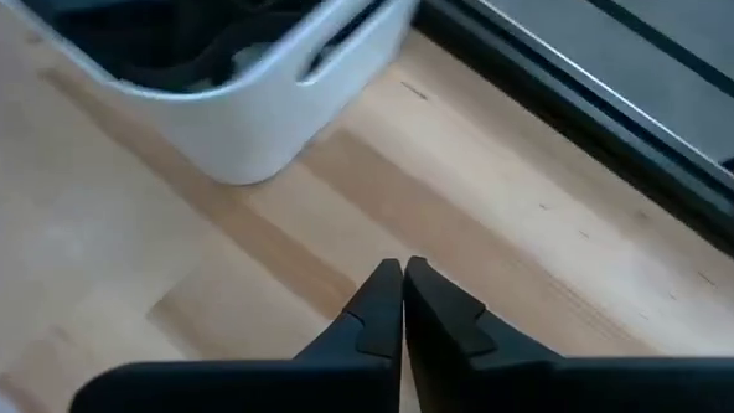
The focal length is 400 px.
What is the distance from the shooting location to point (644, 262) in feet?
0.601

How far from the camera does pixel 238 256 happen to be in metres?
0.163

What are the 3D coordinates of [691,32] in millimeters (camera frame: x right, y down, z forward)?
(1165, -624, 1427)

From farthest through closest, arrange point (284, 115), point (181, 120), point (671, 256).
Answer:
1. point (671, 256)
2. point (284, 115)
3. point (181, 120)

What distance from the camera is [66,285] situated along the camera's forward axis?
15.2cm

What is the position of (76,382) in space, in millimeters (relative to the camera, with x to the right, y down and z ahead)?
(-104, 63, 143)

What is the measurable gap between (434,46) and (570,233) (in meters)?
0.114

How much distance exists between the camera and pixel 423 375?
0.079 metres

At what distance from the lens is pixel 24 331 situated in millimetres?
146

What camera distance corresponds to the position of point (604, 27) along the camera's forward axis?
1386 mm

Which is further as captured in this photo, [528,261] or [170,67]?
[528,261]

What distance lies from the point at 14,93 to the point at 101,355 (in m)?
0.120

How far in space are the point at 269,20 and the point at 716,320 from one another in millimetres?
228

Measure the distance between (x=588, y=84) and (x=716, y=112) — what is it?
1582 millimetres

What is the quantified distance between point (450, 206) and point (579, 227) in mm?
62

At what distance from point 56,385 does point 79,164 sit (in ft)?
0.280

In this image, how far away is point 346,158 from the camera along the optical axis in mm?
182

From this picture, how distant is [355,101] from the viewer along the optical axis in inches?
7.54

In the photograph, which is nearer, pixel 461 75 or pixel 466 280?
pixel 466 280

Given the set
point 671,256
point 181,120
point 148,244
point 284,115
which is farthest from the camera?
point 671,256

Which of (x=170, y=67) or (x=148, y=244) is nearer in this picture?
(x=170, y=67)

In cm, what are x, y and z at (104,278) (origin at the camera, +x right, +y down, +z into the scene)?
(-10.1, 2.8, 15.4)

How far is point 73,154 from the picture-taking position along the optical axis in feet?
0.551
